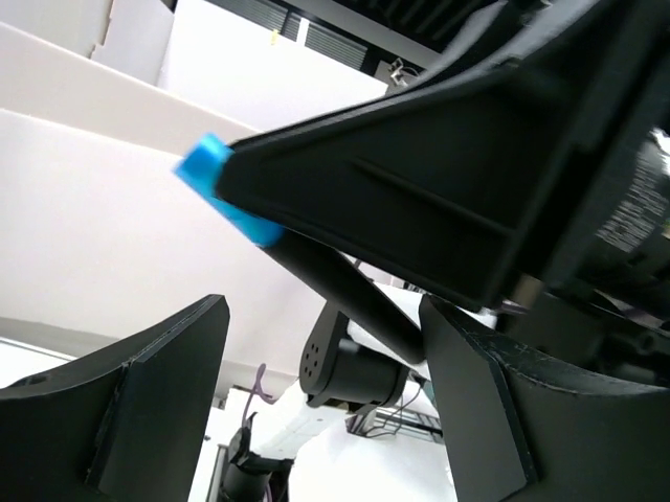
Estimate the distance from the camera to pixel <185, 290>.

About 873 mm.

As seen in the photo, which lies farther from the camera: pixel <278, 384> or pixel <449, 340>?

Pixel <278, 384>.

Distance of pixel <381, 434> relative to pixel <295, 401>?

About 572 mm.

